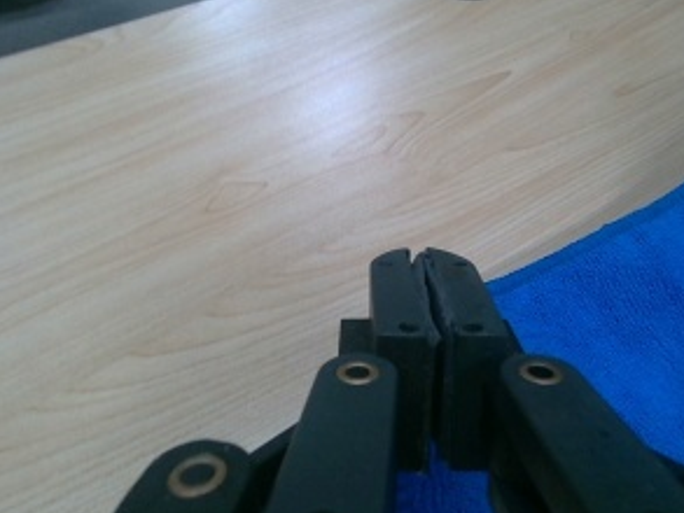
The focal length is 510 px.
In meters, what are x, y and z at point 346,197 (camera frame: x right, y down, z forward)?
(0.002, -0.028, 0.240)

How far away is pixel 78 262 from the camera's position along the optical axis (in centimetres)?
21.6

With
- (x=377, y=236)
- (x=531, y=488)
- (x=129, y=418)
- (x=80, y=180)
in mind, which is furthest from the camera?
(x=80, y=180)

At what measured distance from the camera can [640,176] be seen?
249mm

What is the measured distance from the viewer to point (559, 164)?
0.255 m

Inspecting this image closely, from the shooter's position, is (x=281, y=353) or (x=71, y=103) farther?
(x=71, y=103)

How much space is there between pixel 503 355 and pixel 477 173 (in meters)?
0.185

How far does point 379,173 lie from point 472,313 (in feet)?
0.564

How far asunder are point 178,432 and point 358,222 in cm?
11.3

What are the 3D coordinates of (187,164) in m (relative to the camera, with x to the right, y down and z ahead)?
(-0.076, -0.045, 0.254)

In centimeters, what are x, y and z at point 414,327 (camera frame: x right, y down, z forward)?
(1.2, 1.2, 8.4)

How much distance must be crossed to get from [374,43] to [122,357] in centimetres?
24.5

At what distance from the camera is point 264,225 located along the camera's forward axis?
0.750 feet

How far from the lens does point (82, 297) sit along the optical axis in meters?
0.205

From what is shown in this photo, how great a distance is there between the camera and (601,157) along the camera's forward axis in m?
0.258

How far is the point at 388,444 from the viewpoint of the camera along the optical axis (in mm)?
59

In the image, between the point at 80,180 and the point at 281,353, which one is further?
the point at 80,180

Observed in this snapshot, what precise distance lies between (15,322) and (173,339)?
0.062 m

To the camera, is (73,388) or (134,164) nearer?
(73,388)

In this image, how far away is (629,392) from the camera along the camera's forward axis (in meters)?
0.175

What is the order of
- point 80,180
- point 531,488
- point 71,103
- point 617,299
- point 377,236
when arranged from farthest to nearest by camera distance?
point 71,103, point 80,180, point 377,236, point 617,299, point 531,488

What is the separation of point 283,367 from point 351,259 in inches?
2.19

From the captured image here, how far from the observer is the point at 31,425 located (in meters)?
0.173
